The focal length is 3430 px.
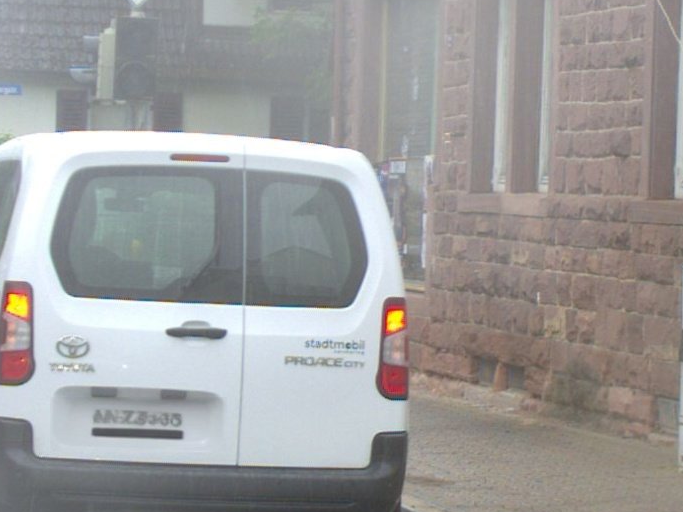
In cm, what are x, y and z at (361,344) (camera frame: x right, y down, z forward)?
(8, 35, 1366)

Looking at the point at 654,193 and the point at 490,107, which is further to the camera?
the point at 490,107

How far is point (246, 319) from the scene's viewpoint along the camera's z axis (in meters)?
13.5

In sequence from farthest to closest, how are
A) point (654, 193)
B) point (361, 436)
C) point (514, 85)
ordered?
point (514, 85), point (654, 193), point (361, 436)

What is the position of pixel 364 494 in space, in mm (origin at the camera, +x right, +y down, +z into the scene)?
(91, 937, 13574)

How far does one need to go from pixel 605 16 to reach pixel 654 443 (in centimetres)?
313

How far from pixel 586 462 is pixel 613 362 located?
2.17 meters

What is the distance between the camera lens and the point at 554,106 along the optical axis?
23.5 m

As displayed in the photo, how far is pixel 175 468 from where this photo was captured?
13.5 m

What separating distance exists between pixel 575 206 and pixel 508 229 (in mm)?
1719

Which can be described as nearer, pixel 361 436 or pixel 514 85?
pixel 361 436

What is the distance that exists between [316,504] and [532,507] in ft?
11.1

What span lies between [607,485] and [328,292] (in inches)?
181

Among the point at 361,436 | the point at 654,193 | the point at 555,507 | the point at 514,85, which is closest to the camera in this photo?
the point at 361,436

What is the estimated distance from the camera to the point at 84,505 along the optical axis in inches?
526

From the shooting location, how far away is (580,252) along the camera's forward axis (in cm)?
2233

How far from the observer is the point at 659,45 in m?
20.7

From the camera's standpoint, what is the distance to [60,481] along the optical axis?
1335 cm

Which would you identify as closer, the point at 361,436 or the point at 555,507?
the point at 361,436

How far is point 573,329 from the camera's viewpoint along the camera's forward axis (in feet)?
73.5

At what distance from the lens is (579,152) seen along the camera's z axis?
2337cm

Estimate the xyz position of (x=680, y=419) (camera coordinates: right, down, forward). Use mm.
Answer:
(1983, 952, 20154)

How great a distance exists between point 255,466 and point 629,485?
15.0 ft
